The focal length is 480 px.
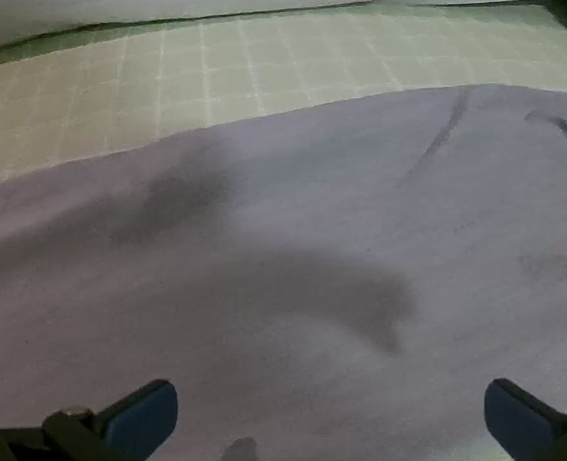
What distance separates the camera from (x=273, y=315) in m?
0.220

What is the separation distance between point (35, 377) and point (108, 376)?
39 millimetres

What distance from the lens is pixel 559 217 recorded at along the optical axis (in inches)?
10.16

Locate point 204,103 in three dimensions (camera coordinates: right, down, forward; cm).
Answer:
(-6.0, -9.5, 35.0)

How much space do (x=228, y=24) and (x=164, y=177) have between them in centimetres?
24.3

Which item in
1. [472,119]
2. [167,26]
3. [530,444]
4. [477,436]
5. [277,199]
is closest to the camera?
[530,444]

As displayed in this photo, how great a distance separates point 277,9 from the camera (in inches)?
18.21

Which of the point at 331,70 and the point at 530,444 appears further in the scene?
the point at 331,70

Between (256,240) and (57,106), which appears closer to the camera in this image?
(256,240)

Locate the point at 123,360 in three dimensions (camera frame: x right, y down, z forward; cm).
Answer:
(-7.3, 5.7, 20.3)

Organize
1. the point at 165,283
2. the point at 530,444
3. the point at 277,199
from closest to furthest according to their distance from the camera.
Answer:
the point at 530,444
the point at 165,283
the point at 277,199

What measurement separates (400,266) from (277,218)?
2.75 inches

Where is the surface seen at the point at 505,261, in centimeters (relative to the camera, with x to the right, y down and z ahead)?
(11.8, 1.6, 23.7)

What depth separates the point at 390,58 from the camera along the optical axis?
0.404m

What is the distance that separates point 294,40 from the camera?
423 millimetres

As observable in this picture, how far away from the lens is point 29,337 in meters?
0.211

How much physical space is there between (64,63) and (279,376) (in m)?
0.367

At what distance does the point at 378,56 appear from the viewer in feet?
1.330

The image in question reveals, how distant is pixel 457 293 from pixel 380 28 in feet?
1.069

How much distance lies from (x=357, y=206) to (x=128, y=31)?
0.328 meters

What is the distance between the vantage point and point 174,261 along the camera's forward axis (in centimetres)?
24.1

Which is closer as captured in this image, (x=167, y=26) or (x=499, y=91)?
(x=499, y=91)

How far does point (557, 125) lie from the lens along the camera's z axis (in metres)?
0.314
